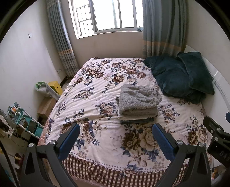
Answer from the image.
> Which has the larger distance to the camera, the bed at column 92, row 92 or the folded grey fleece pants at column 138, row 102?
the bed
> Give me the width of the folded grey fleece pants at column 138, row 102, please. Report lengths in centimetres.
26.5 centimetres
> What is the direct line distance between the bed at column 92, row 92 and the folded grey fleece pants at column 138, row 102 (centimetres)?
64.3 centimetres
